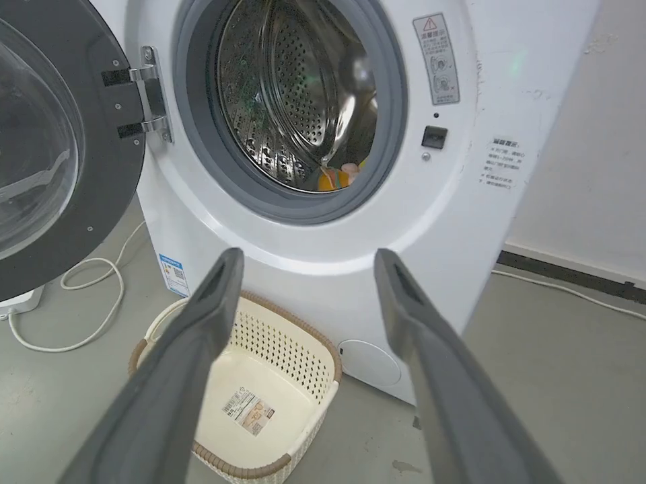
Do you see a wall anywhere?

Yes

